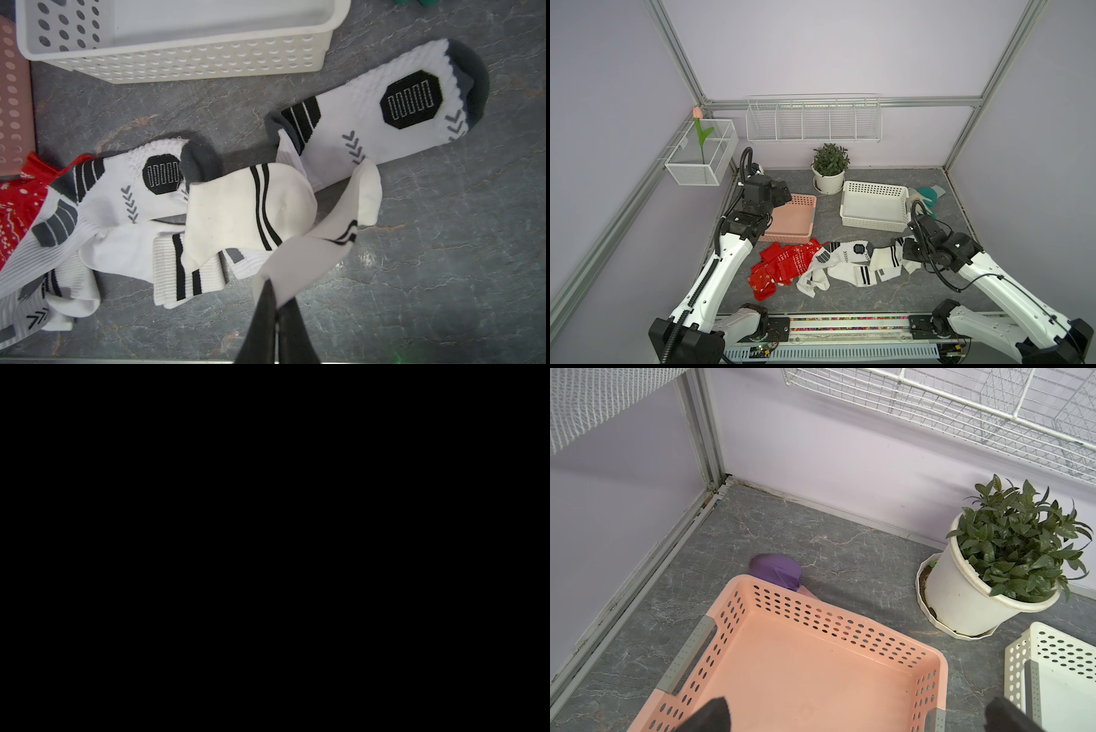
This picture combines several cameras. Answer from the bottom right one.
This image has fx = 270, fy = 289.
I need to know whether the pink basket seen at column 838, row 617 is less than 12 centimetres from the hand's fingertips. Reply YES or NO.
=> NO
